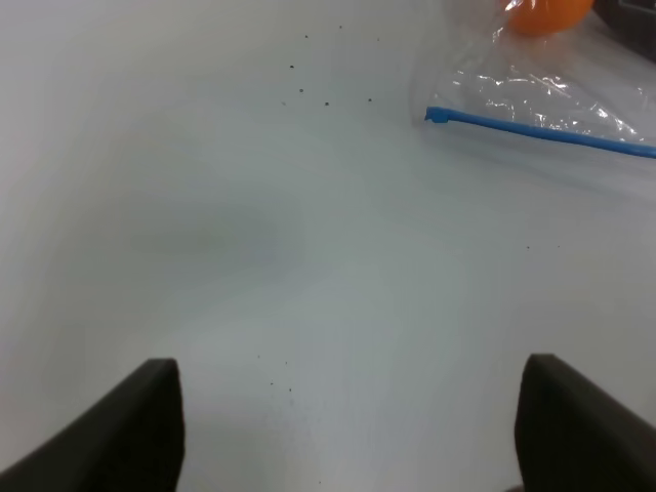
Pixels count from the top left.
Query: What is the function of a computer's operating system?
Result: It manages the computer's hardware and allows other programs to run.
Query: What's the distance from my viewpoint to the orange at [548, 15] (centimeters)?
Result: 52.4
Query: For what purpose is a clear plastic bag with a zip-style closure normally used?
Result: Storing and sealing small items
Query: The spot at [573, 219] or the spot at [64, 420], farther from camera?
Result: spot at [573, 219]
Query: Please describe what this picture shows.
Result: The picture shows a pale surface with small dark specks, a clear plastic bag with a blue strip along its edge near an orange object and a dark object at the top right, and two dark gripper fingers at the bottom.
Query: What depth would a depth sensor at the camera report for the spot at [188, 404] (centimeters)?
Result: 35.9
